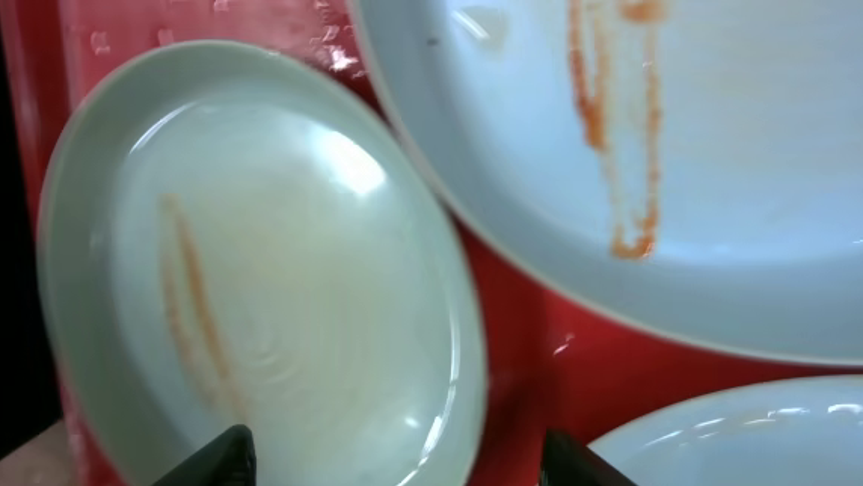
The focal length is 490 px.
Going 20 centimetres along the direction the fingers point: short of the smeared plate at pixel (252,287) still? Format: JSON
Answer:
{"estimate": false}
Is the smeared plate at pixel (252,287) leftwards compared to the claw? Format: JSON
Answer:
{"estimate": true}
